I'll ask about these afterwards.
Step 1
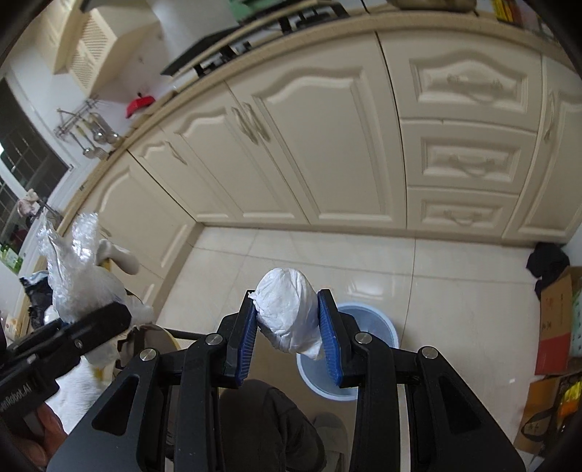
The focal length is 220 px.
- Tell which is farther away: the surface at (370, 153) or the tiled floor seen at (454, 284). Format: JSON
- {"estimate": "tiled floor seen at (454, 284)"}
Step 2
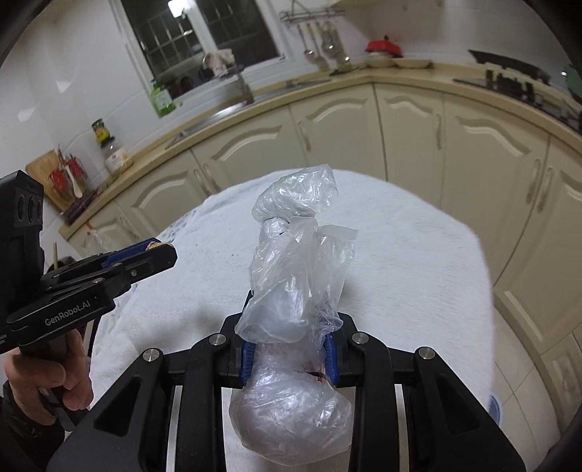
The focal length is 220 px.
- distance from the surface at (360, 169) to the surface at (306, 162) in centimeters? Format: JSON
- {"estimate_cm": 29.4}
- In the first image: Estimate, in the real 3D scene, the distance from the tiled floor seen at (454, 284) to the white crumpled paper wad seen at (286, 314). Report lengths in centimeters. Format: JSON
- {"estimate_cm": 80.7}
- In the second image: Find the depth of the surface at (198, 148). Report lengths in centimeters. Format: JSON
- {"estimate_cm": 76.0}
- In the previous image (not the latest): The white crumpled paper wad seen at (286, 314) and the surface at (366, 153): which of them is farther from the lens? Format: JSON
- {"estimate": "surface at (366, 153)"}
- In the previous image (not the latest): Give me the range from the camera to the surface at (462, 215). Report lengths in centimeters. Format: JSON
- {"estimate_cm": 55.4}
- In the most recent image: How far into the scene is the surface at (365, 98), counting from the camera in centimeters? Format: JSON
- {"estimate_cm": 79.7}
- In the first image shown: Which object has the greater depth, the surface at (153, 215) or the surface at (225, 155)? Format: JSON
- {"estimate": "surface at (153, 215)"}
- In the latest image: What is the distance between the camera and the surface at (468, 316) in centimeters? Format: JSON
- {"estimate_cm": 12.0}
